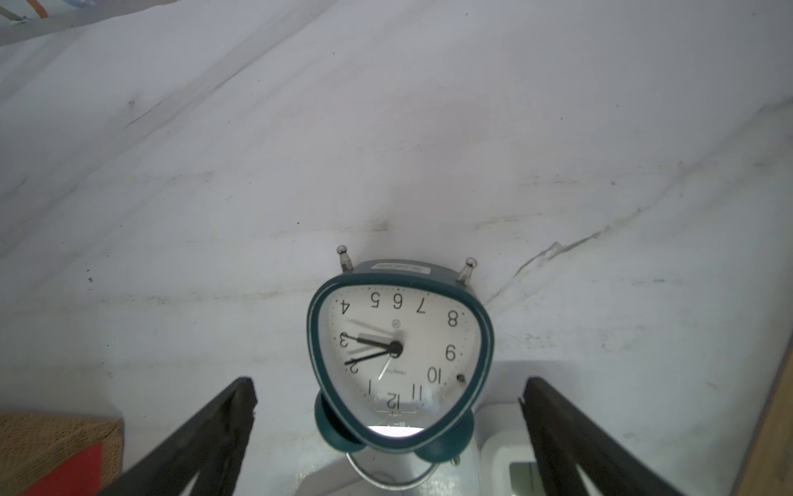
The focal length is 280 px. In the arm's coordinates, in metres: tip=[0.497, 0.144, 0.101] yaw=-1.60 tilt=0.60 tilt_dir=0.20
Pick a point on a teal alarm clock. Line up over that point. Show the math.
Teal alarm clock: pixel (399, 357)
Spot straight below the gripper: (401, 361)
Offset right in the image ≈ -0.001 m
Offset up in the image ≈ 0.002 m
Image right, in the arm's axes = (cos(yaw), sin(yaw)) = (cos(-1.60), sin(-1.60)) = (-0.029, -1.000)
Image up, in the arm's axes = (-sin(yaw), cos(yaw)) = (1.000, -0.029)
Move = offset right · image right + offset up · image up = -0.001 · (-0.029, -1.000) + 0.002 · (1.000, -0.029) = (0.002, 0.001) m
New position = tip + move = (0.497, 0.144) + (0.002, 0.001) = (0.499, 0.145) m
Distance to move = √(0.002² + 0.001²) = 0.002 m
Lined up already (within 0.02 m)? 0.002 < 0.02, so yes
